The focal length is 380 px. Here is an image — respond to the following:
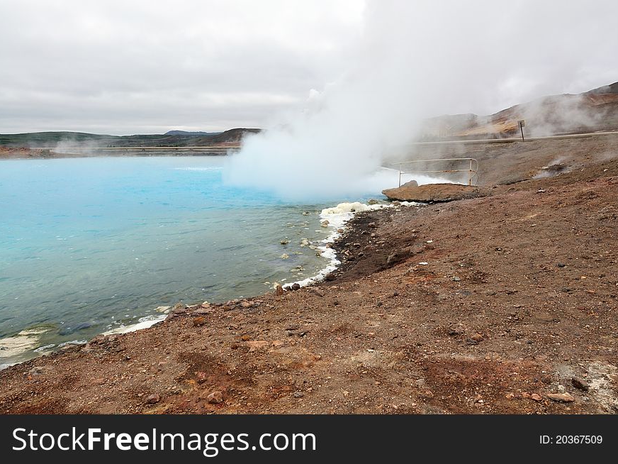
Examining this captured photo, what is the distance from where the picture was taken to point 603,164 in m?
13.5

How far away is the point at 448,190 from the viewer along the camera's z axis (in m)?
17.2

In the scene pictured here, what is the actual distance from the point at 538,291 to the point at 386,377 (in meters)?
3.15

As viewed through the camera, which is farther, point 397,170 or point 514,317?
point 397,170

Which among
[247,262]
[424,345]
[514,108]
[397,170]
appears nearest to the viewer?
[424,345]

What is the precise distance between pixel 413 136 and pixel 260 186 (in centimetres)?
1509

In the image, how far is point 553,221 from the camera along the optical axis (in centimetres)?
862

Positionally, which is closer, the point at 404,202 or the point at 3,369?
the point at 3,369

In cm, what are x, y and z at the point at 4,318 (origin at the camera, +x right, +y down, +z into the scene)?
(-622, 177, 768)

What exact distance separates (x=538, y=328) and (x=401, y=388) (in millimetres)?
2134

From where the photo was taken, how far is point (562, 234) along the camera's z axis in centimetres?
769

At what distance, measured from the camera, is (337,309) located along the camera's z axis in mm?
6324

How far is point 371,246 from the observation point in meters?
11.0

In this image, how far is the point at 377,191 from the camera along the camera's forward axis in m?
24.0

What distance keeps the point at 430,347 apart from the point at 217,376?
2566 millimetres

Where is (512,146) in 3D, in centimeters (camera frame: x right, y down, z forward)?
(1400, -587, 2584)

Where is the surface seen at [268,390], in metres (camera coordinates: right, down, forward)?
(-0.43, 1.65, 3.92)

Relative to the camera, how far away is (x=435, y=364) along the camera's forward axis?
4164 millimetres

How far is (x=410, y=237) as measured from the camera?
10930 mm

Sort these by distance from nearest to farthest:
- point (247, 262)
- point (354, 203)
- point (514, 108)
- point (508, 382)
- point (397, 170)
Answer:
point (508, 382), point (247, 262), point (354, 203), point (397, 170), point (514, 108)

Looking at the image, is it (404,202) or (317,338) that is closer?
(317,338)

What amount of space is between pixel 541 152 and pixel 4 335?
24629 mm

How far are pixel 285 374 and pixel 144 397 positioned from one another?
1.54 meters
